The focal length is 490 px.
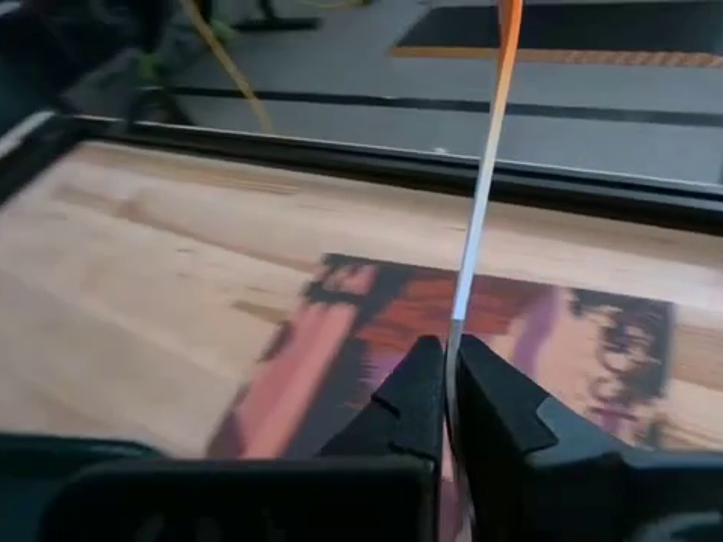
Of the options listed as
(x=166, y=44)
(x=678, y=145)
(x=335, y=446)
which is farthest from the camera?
(x=166, y=44)

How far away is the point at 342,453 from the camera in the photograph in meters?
0.06

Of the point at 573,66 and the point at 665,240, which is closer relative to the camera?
the point at 665,240

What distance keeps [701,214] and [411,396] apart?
0.874 feet

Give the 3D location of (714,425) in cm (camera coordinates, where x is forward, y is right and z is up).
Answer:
(19.9, 15.3, -6.7)

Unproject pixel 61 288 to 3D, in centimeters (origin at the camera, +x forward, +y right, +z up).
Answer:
(44.2, -25.7, -1.5)

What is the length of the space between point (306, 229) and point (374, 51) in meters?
2.44

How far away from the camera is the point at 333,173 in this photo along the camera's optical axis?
416 millimetres

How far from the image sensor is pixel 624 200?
283 mm

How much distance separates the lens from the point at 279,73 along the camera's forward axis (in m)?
2.75

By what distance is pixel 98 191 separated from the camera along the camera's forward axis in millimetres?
539

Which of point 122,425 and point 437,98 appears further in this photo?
point 437,98

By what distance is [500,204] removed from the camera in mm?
331

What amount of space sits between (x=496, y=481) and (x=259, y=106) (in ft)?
8.84

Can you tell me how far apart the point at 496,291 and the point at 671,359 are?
0.316 feet

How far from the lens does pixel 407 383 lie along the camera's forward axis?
3.12 inches

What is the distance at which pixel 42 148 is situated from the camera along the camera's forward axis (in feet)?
2.06
